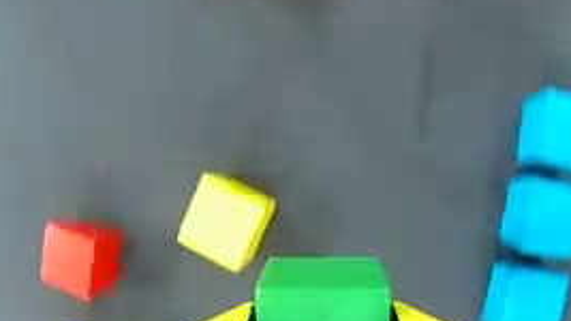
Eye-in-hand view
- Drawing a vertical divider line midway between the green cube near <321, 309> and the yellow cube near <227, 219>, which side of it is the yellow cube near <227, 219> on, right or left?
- left
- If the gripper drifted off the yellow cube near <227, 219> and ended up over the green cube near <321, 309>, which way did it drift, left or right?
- right
